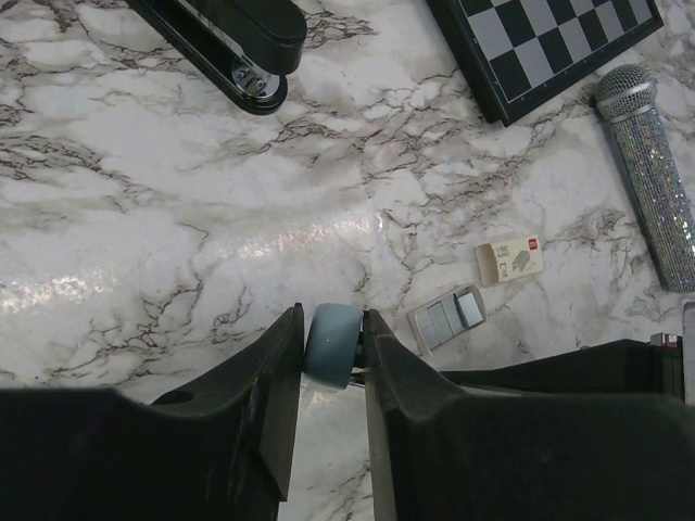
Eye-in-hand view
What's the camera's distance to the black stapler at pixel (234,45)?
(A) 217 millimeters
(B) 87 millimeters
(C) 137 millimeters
A
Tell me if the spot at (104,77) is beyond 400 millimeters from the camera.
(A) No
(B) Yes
A
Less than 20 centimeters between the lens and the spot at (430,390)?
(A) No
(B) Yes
B
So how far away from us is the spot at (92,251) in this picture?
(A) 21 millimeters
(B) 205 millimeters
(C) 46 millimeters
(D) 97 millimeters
B
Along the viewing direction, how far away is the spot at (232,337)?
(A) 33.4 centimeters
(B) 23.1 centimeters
B
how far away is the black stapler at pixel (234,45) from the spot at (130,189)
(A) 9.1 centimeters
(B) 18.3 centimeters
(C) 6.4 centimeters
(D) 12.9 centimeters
A
